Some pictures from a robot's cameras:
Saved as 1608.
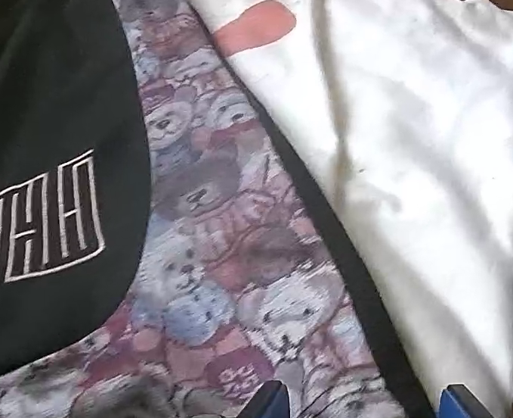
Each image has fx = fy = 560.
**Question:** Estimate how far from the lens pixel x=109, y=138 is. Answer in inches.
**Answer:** approximately 12.5 inches

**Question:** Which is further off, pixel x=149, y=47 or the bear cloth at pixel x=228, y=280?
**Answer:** pixel x=149, y=47

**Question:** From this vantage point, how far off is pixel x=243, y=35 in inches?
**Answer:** approximately 14.8 inches

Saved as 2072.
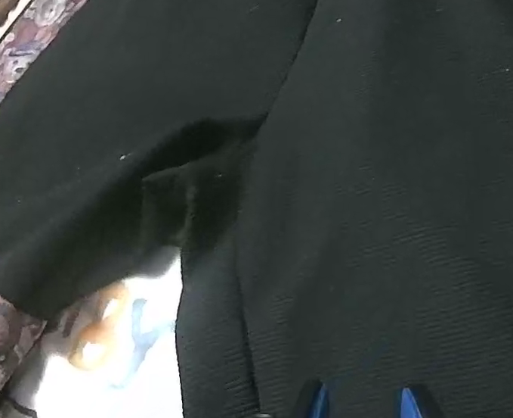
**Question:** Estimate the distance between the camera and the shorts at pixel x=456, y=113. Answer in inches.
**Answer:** approximately 9.2 inches

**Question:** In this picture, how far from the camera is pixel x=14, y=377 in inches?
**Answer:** approximately 10.6 inches

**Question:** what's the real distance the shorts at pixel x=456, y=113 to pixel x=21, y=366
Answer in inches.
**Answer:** approximately 9.8 inches

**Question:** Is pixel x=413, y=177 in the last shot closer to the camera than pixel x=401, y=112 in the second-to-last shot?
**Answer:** yes

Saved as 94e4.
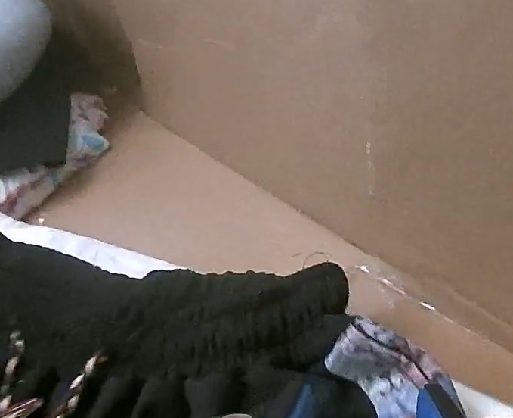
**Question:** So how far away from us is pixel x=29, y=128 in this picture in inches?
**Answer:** approximately 19.1 inches

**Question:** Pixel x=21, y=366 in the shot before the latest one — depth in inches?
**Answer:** approximately 10.6 inches

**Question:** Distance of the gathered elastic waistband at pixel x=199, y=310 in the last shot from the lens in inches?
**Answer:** approximately 11.2 inches

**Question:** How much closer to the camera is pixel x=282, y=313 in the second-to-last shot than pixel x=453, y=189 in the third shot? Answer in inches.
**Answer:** 1.4 inches

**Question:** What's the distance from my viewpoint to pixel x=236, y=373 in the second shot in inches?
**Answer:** approximately 8.1 inches

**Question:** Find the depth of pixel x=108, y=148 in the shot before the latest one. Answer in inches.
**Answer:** approximately 12.7 inches

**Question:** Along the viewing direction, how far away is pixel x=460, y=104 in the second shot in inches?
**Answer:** approximately 9.2 inches

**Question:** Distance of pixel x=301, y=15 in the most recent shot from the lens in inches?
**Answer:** approximately 10.8 inches

